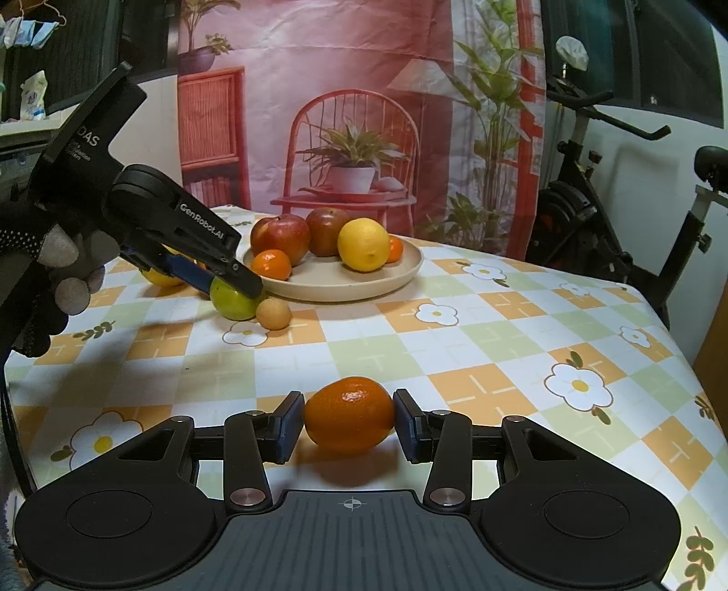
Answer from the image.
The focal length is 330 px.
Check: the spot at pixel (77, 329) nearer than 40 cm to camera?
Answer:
yep
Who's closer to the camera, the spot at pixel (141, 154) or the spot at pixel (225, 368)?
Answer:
the spot at pixel (225, 368)
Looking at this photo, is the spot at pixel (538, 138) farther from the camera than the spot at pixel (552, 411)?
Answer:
yep
